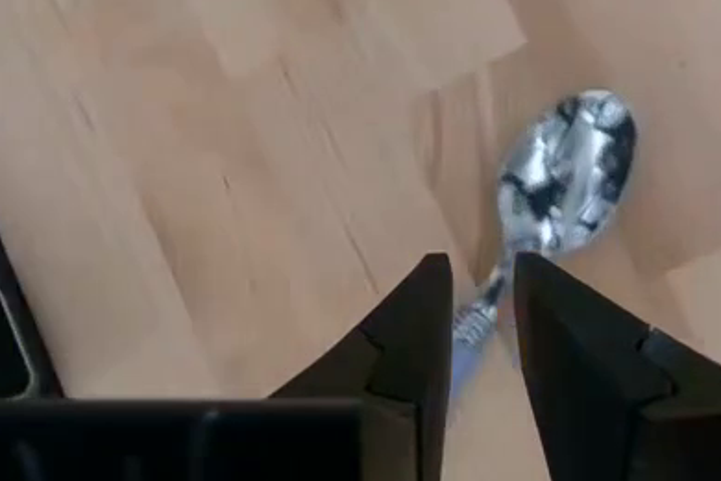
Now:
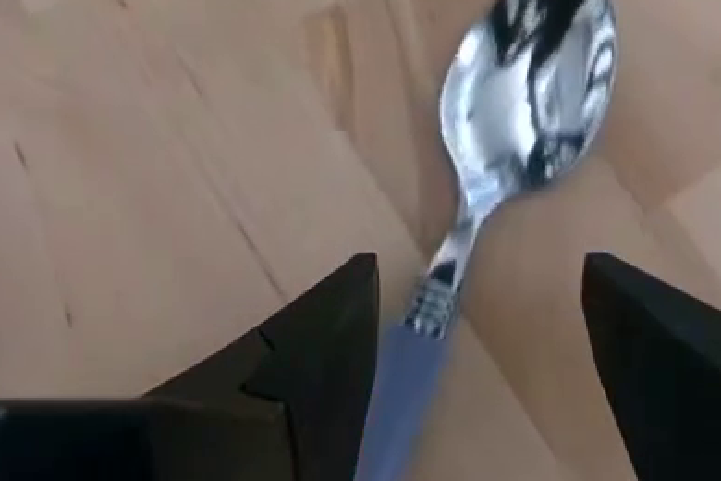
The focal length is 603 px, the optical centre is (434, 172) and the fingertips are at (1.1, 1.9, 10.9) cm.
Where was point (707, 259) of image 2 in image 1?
[689, 323]
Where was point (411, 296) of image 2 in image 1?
[464, 309]
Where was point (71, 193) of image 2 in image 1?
[254, 209]
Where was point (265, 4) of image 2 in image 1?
[385, 85]
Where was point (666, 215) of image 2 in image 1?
[664, 285]
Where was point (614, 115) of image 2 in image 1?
[637, 201]
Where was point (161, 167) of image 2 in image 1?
[309, 198]
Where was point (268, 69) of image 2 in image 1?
[383, 135]
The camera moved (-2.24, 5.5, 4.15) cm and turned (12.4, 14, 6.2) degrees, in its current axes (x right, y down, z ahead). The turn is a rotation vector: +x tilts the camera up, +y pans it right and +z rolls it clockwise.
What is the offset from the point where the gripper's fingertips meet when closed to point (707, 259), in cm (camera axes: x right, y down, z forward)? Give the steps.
In image 1: (689, 323)
Lens distortion: small
Corrected for the turn = (689, 323) rotated by (-12.4, -14, -6.2) degrees = (562, 433)
Parallax in y = 433 - 259 = 174 px
Pixels from centre = 433 - 172 = 261 px
Depth = (focal length * move down - pixels from centre * move ahead) / parallax = (603 * 5.5 - 261 * 4.15) / 174 = (3316.5 - 1083.15) / 174 = 2233.35 / 174 = 12.8 cm
Right of the camera = (x - centre x) * depth / focal length = (707 - 434) * 12.8 / 603 = 5.8 cm
Down from the camera = (y - centre y) * depth / focal length = (259 - 172) * 12.8 / 603 = 1.8 cm
From the fingertips = (right, down, depth) - fingertips = (5.8, 1.8, 12.8) - (1.1, 1.9, 10.9) = (4.7, -0.1, 1.9) cm
Between the fingers? no
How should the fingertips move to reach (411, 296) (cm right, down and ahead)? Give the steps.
In image 1: (464, 309)
Lens distortion: small
Corrected for the turn = (464, 309) rotated by (-12.4, -14, -6.2) degrees = (335, 463)
Parallax in y = 463 - 296 = 167 px
Pixels from centre = 463 - 172 = 291 px
Depth = (focal length * move down - pixels from centre * move ahead) / parallax = (603 * 5.5 - 291 * 4.15) / 167 = (3316.5 - 1207.65) / 167 = 2108.85 / 167 = 12.6 cm
Right of the camera = (x - centre x) * depth / focal length = (411 - 434) * 12.6 / 603 = -0.5 cm
Down from the camera = (y - centre y) * depth / focal length = (296 - 172) * 12.6 / 603 = 2.6 cm
From the fingertips = (right, down, depth) - fingertips = (-0.5, 2.6, 12.6) - (1.1, 1.9, 10.9) = (-1.6, 0.7, 1.7) cm
Between the fingers? maybe
